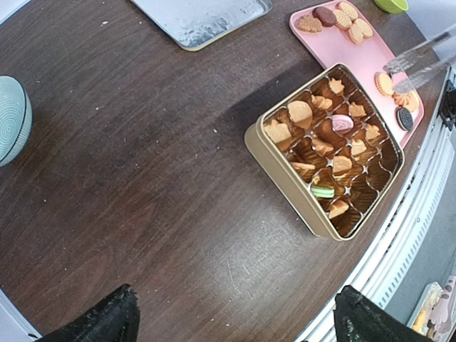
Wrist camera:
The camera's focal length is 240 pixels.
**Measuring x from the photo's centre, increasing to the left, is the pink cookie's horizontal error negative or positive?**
negative

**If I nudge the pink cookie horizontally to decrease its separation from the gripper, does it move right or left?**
left

